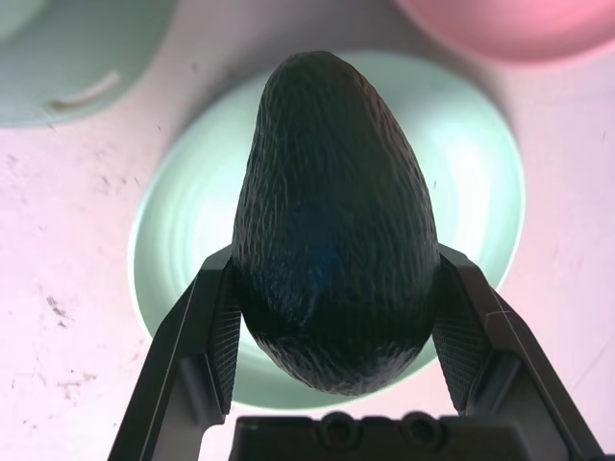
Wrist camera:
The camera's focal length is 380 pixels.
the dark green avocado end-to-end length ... 8.4 centimeters
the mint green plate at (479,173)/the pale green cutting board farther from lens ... The mint green plate
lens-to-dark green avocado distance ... 8.5 centimeters
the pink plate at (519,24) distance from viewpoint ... 15.2 centimeters
